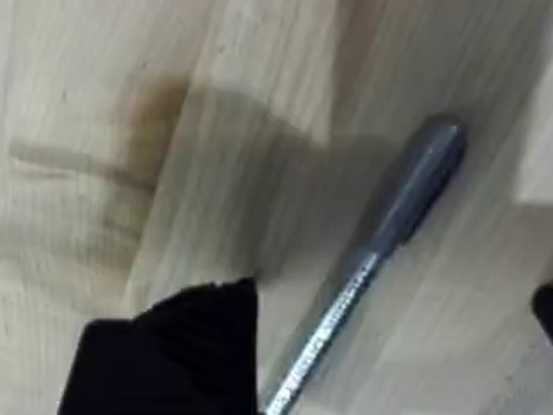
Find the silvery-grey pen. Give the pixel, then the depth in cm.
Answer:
[376, 260], 19.6 cm

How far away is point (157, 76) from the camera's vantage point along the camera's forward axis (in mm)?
181

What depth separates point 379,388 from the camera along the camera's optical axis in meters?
0.225

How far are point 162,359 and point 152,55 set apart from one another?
8.5 centimetres

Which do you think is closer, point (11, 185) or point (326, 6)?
point (326, 6)

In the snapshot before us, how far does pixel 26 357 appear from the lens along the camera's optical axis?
8.75 inches

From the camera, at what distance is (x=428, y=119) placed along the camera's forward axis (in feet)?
0.605

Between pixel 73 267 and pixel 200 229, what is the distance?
0.046m

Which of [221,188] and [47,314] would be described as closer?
[221,188]

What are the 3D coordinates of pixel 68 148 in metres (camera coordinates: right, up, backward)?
(-0.063, 0.018, -0.190)

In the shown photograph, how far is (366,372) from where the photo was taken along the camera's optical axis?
222mm

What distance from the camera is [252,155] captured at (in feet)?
0.623

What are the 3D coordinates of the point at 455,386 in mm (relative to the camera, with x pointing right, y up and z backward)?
(65, -65, -224)

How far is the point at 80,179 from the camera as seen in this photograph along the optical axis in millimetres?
194

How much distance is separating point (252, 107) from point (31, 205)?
77 mm

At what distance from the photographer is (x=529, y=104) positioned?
183 millimetres

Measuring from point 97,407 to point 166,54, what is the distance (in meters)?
0.098

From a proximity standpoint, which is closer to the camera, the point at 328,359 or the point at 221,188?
the point at 221,188
